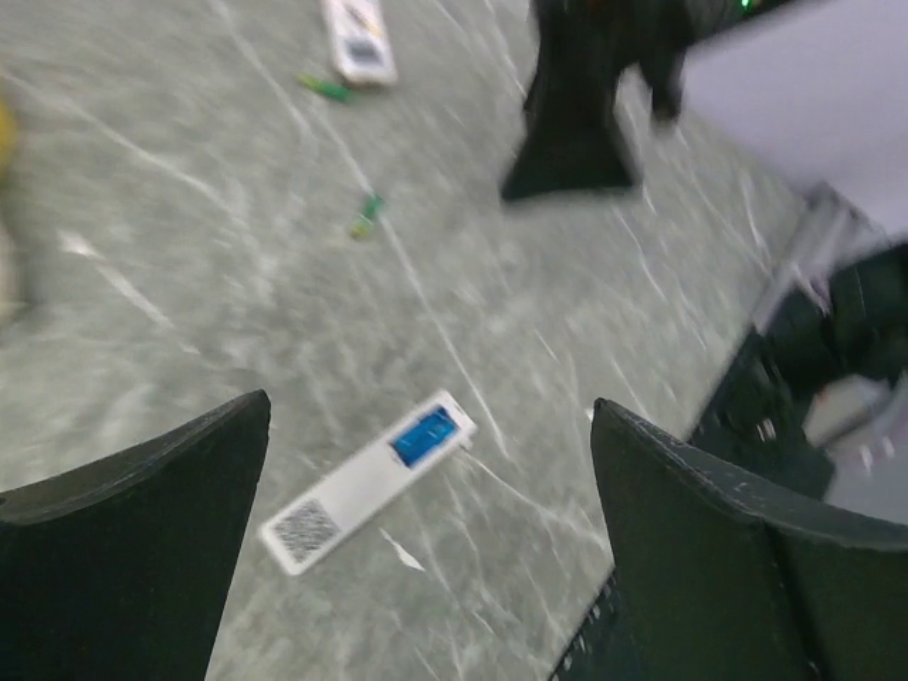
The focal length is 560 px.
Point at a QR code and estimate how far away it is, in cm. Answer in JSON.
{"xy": [307, 528], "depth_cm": 31.9}
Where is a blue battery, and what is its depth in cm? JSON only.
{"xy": [436, 426], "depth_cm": 37.1}
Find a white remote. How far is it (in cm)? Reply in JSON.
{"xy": [361, 48], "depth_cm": 49.5}
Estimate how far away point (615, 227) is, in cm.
52.8
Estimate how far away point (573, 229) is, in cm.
51.1
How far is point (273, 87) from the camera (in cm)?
47.5
